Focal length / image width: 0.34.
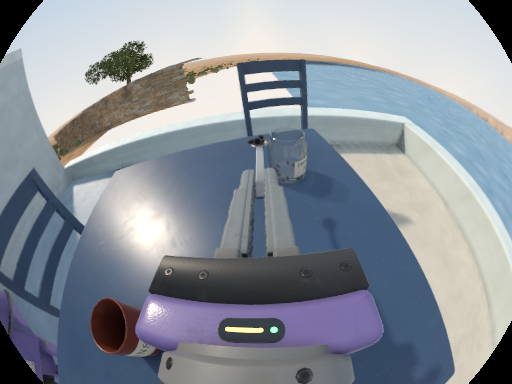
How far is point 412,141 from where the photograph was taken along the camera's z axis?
1.415 meters

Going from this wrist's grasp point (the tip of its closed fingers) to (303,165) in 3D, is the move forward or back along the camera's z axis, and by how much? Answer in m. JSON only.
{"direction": "forward", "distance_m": 0.134}

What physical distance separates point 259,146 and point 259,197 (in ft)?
0.317

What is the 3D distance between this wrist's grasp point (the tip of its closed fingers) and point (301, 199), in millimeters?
153

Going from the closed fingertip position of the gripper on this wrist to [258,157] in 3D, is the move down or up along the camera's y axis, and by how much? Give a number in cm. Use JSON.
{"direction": "up", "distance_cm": 2.6}

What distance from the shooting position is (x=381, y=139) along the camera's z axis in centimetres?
171.1

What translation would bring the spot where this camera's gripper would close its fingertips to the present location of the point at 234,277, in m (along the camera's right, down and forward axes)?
(-0.011, 0.045, -0.113)

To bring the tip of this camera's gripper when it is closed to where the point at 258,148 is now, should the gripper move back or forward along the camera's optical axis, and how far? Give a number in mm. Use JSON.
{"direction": "forward", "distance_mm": 53}

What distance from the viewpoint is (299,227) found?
256 mm

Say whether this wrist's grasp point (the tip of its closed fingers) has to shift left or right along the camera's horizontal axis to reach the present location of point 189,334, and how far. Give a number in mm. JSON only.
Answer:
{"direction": "left", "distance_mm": 23}

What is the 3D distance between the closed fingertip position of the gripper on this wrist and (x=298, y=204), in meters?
0.145

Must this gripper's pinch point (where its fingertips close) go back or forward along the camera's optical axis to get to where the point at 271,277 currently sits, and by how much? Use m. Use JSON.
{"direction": "back", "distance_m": 0.114}

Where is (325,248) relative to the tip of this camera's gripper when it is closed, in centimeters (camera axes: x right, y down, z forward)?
(9.6, 9.6, 5.7)

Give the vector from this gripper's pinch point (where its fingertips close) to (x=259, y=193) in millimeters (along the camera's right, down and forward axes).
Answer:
(0, 16, -13)

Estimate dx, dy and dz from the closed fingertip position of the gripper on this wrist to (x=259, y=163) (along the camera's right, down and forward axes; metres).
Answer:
(0.000, -0.017, 0.025)

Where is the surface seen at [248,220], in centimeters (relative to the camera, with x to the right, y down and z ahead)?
(-0.4, 1.6, 9.9)

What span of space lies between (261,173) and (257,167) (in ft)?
0.041

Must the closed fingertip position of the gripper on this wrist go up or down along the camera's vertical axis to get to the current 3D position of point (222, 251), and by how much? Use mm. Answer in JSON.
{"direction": "down", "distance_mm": 42}

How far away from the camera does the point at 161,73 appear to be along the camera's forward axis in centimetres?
420.0
